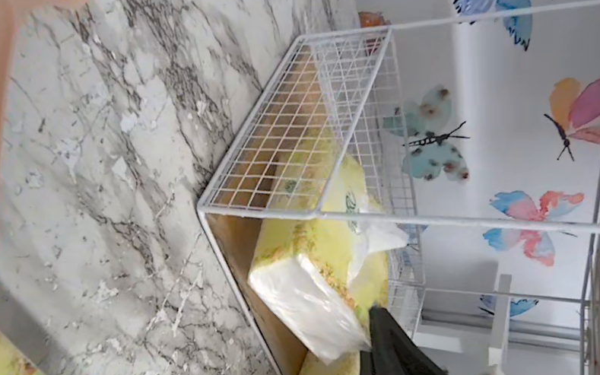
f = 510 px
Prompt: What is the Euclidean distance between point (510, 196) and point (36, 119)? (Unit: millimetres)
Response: 659 mm.

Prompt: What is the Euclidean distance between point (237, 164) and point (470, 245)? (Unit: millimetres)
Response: 571 mm.

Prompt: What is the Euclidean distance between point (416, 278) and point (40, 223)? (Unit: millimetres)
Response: 758 mm.

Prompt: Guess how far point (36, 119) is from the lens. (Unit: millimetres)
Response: 217 mm.

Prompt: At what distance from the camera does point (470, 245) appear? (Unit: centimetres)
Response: 81.6 cm.

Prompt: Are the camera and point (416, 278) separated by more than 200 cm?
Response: No.

